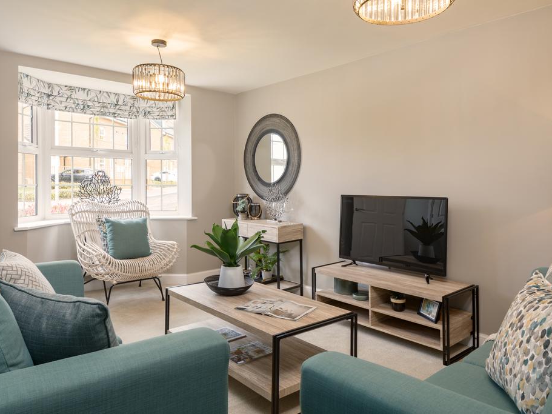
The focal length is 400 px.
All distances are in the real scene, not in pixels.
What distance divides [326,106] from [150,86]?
5.83ft

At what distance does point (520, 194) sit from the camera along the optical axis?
278cm

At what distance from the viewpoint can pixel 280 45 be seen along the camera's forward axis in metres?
3.42

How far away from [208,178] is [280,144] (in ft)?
3.55

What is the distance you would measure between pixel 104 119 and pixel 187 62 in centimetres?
164

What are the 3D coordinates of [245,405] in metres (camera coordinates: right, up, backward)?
(-0.17, -1.09, -2.18)

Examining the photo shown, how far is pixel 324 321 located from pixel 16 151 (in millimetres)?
3318

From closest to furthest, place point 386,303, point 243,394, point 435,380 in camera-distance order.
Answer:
point 435,380 < point 243,394 < point 386,303

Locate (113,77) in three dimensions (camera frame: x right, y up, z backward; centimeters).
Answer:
(-177, 140, -430)

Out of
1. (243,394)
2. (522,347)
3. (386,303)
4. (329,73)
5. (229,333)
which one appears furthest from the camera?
(329,73)

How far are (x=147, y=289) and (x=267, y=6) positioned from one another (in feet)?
10.8

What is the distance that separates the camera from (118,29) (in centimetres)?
308

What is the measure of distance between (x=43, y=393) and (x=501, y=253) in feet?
9.52

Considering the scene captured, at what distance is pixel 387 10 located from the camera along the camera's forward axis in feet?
6.29

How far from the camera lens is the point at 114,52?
3.63 m

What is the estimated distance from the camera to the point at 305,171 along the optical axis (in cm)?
433

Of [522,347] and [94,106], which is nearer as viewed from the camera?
[522,347]

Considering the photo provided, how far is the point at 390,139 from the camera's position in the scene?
3551mm

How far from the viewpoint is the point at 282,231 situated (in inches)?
162

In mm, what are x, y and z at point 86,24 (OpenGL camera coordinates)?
(-1434, 1379, -2999)

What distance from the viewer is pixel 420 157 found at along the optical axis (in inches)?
131
